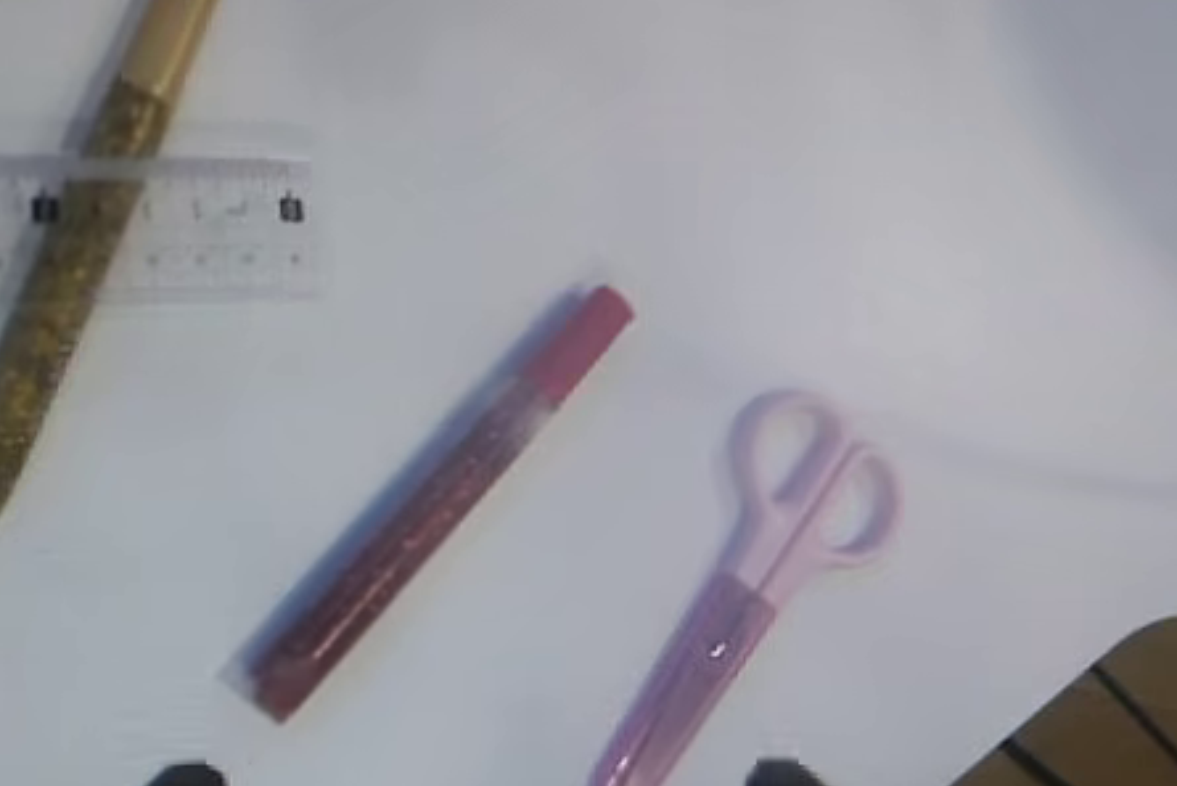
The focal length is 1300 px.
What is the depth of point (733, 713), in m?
0.34
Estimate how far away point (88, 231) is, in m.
0.27
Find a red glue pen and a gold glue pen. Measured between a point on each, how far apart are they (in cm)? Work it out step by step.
Red glue pen: pixel (437, 501), depth ≈ 29.7 cm
Gold glue pen: pixel (75, 236), depth ≈ 26.5 cm
Gap across the image ≈ 9.0 cm
Depth gap = 29.7 − 26.5 = 3.2 cm
Total distance = √(gap across the image² + depth gap²) = √(9.0² + 3.2²) = 9.6 cm
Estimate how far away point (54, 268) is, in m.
0.27
